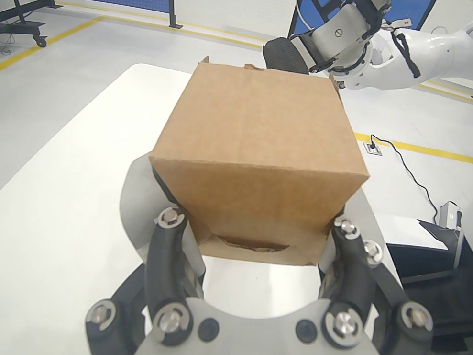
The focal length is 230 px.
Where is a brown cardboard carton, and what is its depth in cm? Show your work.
Location: (258, 153)
Endpoints: (154, 147), (363, 182)
Size in the image = √((363 - 154)² + (182 - 147)²) = 212 px
True size ≈ 7.6 cm
Depth = focal length · true size / size in the image = 230 · 7.6 / 212 = 8.2 cm
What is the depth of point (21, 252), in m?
0.25
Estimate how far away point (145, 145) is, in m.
0.42
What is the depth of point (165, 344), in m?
0.05
